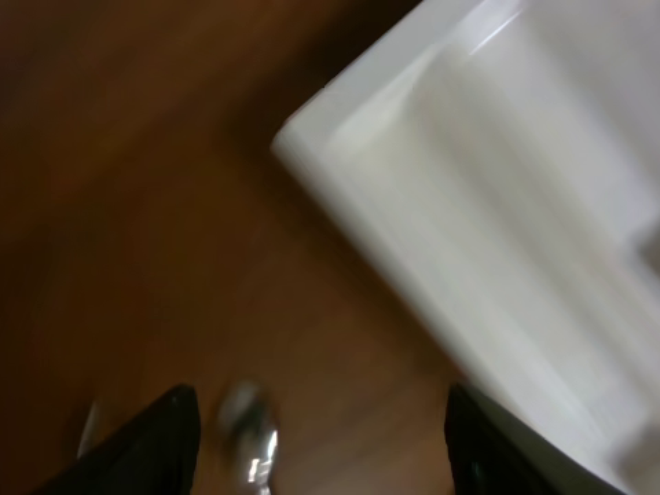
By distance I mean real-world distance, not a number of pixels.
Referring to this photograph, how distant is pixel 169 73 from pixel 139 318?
0.168 m

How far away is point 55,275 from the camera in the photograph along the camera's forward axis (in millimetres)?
316

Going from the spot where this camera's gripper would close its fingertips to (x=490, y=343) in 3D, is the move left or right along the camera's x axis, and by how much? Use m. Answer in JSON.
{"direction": "right", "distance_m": 0.089}

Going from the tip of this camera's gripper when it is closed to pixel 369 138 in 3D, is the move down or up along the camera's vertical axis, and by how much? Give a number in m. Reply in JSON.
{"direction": "up", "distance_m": 0.100}

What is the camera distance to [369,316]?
297mm

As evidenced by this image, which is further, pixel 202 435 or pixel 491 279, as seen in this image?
pixel 202 435

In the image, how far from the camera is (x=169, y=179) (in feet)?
0.979

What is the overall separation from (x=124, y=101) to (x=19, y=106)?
0.076 meters

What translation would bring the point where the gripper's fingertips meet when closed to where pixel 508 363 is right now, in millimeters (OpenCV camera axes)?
(100, 30, 151)

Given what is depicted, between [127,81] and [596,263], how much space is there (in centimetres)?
32.3

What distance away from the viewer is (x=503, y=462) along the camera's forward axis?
0.219 ft

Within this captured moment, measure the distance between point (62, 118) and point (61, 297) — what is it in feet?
0.411

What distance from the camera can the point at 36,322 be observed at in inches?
12.67

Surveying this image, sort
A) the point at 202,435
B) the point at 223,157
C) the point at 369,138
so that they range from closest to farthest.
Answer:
the point at 369,138
the point at 223,157
the point at 202,435

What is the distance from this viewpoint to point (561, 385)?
29.0cm

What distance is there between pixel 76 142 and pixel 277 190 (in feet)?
0.469

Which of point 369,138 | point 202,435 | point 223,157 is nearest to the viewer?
point 369,138

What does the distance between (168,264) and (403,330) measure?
166 mm

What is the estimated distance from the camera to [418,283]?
0.794 feet

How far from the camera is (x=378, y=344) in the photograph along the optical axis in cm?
29.9

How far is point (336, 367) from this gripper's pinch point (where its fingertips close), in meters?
0.214

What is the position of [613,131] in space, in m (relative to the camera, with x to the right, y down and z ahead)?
(0.171, -0.070, 0.267)

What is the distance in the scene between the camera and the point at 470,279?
0.286 m

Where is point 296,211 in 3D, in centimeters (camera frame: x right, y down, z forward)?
(-2.2, -2.4, 29.3)

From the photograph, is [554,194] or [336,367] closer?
[554,194]

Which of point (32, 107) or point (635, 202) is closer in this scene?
point (635, 202)

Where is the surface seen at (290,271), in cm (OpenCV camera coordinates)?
(-2.6, 1.6, 29.9)
